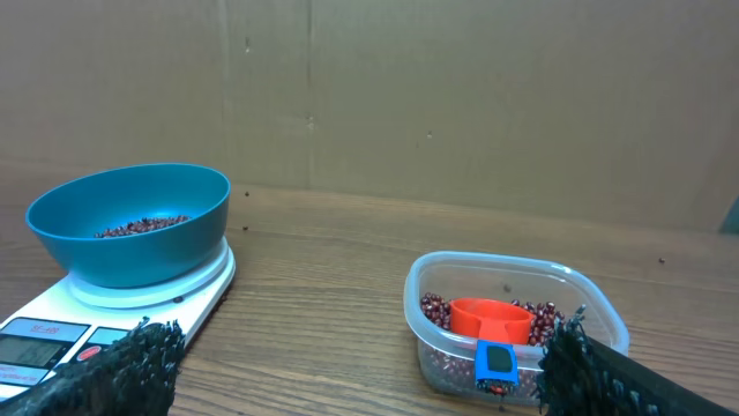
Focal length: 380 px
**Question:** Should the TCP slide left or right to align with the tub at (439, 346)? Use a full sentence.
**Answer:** With respect to the fingers, the tub at (439, 346) is located on the right.

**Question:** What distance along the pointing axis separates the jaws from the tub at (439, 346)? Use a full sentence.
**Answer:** In the pointing direction, the distance still to close between the jaws and the tub at (439, 346) is 118 mm.

